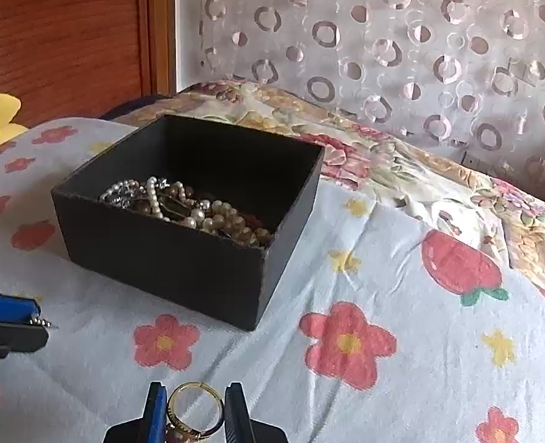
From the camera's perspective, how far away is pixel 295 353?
0.185 metres

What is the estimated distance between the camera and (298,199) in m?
0.197

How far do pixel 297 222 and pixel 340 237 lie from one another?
6.5 centimetres

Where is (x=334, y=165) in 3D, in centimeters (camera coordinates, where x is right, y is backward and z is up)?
(17.2, -101.3, 15.5)

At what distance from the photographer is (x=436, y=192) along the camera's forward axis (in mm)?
997

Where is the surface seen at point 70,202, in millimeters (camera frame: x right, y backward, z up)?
(-107, -181, 14)

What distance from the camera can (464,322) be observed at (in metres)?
0.222

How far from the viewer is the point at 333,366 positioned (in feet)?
0.595

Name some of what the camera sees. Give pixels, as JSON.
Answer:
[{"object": "gold ring", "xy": [190, 410]}]

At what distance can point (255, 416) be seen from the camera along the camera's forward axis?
152mm

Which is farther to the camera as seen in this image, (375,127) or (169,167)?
(375,127)

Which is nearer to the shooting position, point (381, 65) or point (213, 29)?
point (381, 65)

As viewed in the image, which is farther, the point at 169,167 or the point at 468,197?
the point at 468,197

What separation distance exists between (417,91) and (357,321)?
1.890 meters

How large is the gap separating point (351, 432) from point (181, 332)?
10.1 centimetres

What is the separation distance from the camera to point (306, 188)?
0.703 ft

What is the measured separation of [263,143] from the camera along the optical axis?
0.866ft

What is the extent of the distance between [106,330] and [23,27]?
947mm
